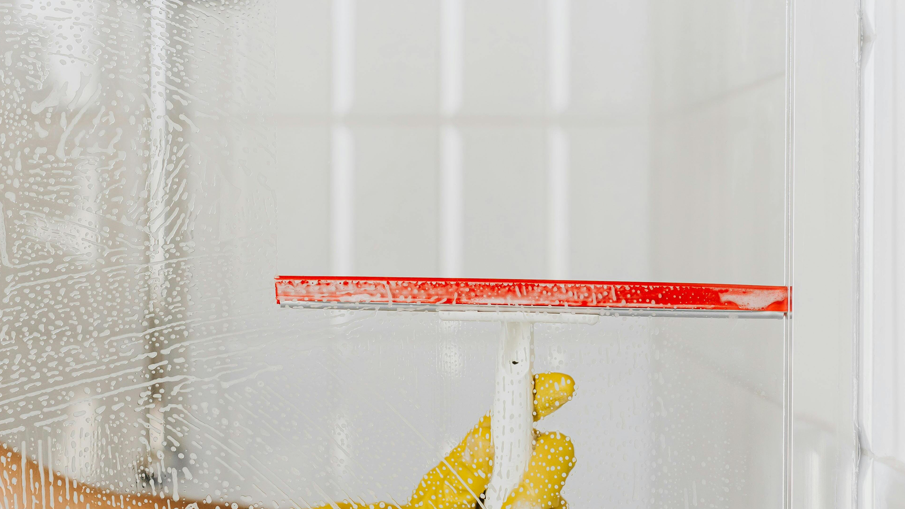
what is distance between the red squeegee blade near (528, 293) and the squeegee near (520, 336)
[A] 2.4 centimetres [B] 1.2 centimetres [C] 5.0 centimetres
[A]
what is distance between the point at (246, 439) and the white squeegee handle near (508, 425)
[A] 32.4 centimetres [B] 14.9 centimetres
[B]
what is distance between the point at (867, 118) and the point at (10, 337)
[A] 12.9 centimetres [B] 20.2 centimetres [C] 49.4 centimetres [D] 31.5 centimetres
[C]
